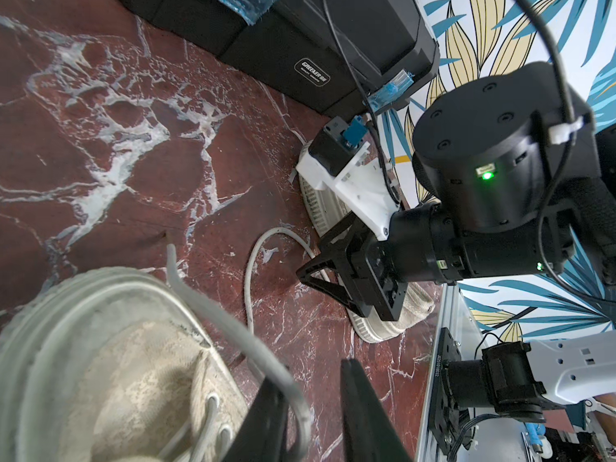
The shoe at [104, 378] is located 0.094 m from the end effector's fingertips.
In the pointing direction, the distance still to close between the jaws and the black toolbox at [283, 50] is 0.294 m.
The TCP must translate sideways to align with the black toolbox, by 0.034 m left.
